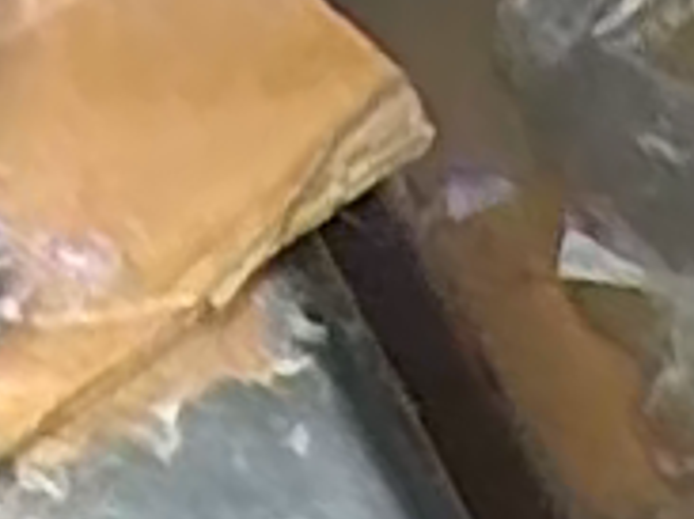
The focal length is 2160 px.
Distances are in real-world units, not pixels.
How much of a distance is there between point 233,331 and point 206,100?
1.61 inches

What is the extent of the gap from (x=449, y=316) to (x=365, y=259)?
52mm

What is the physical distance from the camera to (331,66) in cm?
34.6

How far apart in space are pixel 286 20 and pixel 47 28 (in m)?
0.039

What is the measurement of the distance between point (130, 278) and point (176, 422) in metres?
0.023

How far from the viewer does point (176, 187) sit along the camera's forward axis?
0.336 metres

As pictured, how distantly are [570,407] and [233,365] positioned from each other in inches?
30.84

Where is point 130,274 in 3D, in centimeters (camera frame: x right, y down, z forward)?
(-3.2, 0.2, 32.9)

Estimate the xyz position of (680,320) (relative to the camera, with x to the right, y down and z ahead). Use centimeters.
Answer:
(15.8, 2.9, 102.0)

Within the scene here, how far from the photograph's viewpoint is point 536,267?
1.123 meters

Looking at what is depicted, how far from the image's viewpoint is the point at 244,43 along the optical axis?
35.3cm

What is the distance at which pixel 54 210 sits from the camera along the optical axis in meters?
0.335

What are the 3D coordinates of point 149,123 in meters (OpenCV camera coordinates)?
(-0.031, -0.022, 0.345)

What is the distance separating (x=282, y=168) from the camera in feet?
1.103

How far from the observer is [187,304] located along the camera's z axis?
328mm

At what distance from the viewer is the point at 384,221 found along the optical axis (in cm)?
110.6

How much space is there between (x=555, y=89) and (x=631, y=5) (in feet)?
0.209

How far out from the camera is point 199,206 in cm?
33.3
